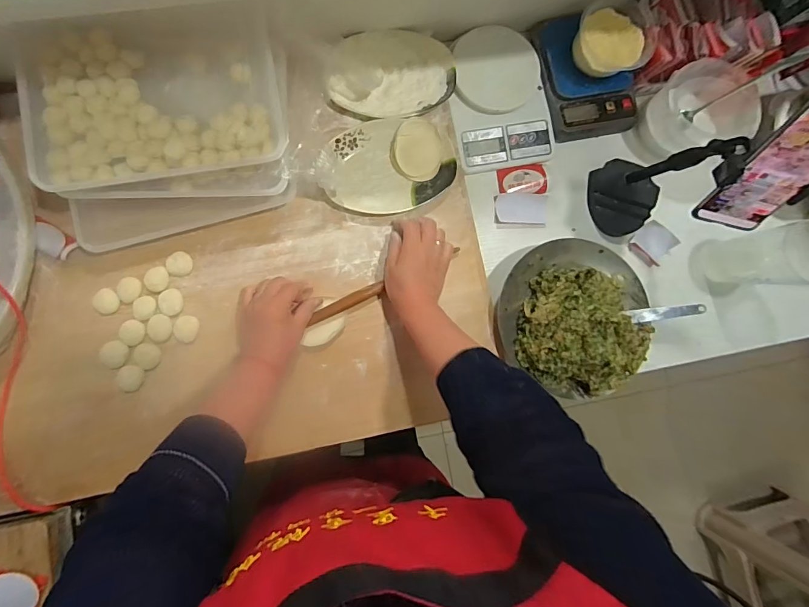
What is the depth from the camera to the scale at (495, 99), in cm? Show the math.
Opposite edges: (499, 25), (499, 169)
True size across the view ~ 22.7 cm
Apparent size = 169 - 25 = 144 px
Focal length ~ 410 px
Depth = focal length * true size / apparent size = 410 * 22.7 / 144 = 64.6 cm
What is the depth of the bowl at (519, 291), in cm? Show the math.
Opposite edges: (496, 341), (637, 276)
True size across the view ~ 22.2 cm
Apparent size = sqrt((637 - 496)**2 + (341 - 276)**2) = 155 px
Depth = focal length * true size / apparent size = 410 * 22.2 / 155 = 58.7 cm
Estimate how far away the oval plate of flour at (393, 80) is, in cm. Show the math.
Opposite edges: (325, 80), (455, 80)
True size across the view ~ 19.3 cm
Apparent size = 455 - 325 = 130 px
Depth = focal length * true size / apparent size = 410 * 19.3 / 130 = 60.9 cm
